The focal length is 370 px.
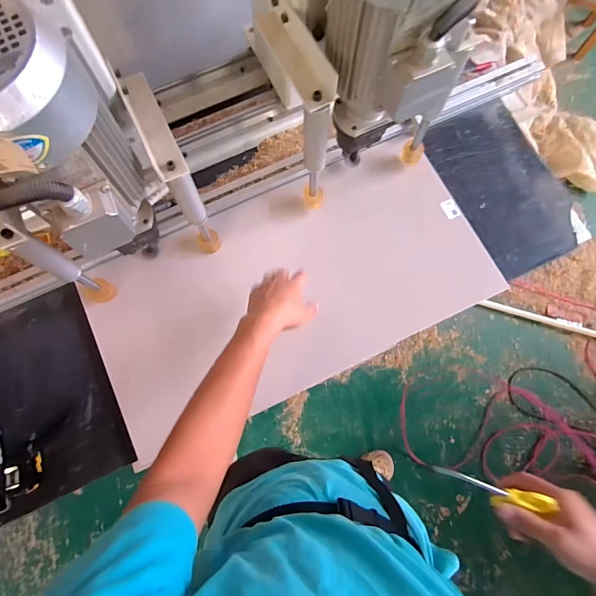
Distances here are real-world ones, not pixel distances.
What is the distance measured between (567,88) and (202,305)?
2.23m

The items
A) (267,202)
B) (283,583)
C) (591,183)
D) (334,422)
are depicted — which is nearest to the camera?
(283,583)

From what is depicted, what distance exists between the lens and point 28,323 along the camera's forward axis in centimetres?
69.5

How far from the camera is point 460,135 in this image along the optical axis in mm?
848

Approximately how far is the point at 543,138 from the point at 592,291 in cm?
68.5

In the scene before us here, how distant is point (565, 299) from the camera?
1.60 m

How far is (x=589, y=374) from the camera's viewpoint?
4.995 ft

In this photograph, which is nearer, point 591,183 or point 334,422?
point 334,422

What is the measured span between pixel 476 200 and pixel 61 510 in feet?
5.48

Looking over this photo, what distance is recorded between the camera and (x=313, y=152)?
0.58 meters

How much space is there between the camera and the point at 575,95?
77.75 inches

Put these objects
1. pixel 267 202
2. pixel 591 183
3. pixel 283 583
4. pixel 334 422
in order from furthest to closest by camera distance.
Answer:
pixel 591 183, pixel 334 422, pixel 267 202, pixel 283 583

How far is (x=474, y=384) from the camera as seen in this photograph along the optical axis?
1497 millimetres

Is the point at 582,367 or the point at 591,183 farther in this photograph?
the point at 591,183

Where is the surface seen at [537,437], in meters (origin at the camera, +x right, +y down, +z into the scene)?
(0.915, 0.543, 1.441)

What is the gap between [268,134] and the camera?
32.32 inches

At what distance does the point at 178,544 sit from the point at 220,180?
0.68 metres

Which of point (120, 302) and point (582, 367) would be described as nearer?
point (120, 302)

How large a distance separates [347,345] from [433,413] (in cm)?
42.9

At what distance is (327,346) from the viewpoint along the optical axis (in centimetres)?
147.7

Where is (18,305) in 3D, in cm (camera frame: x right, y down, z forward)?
(-54.4, 1.7, 69.6)

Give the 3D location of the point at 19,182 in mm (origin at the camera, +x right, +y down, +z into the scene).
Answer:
(-288, -118, 376)

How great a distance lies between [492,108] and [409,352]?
92.4cm
